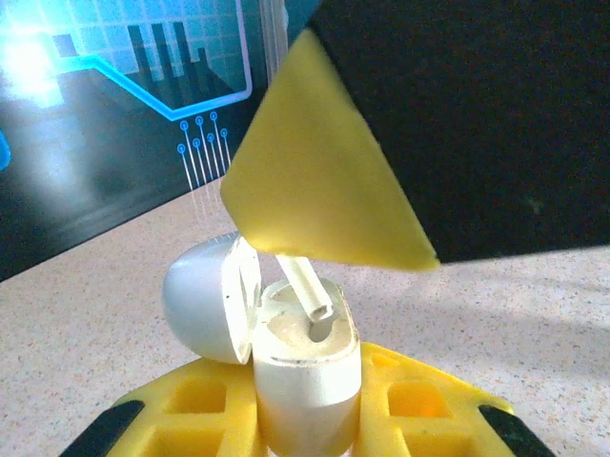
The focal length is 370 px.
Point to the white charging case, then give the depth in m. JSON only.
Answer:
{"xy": [305, 380], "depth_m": 0.060}

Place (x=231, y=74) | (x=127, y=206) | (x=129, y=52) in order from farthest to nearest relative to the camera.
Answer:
(x=231, y=74) → (x=127, y=206) → (x=129, y=52)

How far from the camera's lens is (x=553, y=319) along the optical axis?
379 mm

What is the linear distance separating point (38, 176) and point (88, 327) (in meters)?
0.25

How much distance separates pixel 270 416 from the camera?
0.06 meters

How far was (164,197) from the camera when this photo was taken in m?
0.70

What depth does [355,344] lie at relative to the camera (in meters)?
0.07

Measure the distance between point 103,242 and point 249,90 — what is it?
439 millimetres

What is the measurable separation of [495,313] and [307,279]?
1.264ft

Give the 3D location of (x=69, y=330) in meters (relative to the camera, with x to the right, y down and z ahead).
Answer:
(-0.267, 0.117, 0.416)

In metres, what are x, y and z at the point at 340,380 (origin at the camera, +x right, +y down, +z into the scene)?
(0.006, 0.025, 0.062)

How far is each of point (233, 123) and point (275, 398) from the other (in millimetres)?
785

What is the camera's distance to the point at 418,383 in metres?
0.07

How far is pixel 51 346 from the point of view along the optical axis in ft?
1.30

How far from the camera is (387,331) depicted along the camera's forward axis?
1.255 feet

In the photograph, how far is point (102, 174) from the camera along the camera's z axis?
0.59m

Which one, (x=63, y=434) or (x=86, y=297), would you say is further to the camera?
(x=86, y=297)

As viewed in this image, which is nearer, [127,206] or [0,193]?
[0,193]
